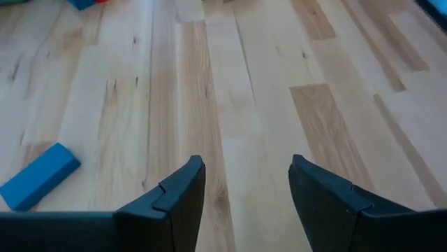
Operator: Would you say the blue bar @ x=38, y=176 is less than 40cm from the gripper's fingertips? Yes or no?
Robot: yes
